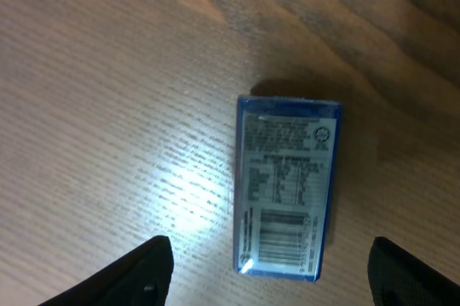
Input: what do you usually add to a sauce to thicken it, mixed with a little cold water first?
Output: cornstarch
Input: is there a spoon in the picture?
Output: no, there isn't
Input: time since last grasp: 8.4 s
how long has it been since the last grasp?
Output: it's been 8.4 seconds since the last grasp.
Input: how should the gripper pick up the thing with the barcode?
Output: gently, by its long sides
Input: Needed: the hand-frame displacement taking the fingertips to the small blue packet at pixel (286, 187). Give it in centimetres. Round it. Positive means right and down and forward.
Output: [1, -1, 2]
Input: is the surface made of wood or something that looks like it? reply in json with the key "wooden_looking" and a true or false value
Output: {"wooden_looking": true}
